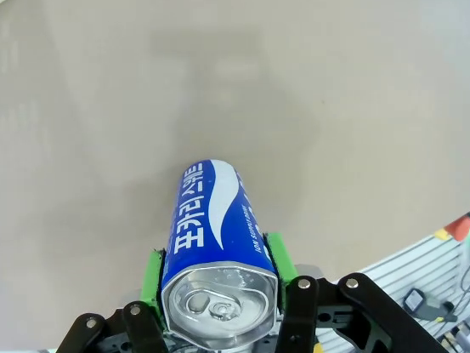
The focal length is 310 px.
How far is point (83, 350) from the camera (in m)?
0.08
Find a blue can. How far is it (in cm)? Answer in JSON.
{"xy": [219, 279], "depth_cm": 11.0}
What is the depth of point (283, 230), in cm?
26.2
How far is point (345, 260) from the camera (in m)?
0.28
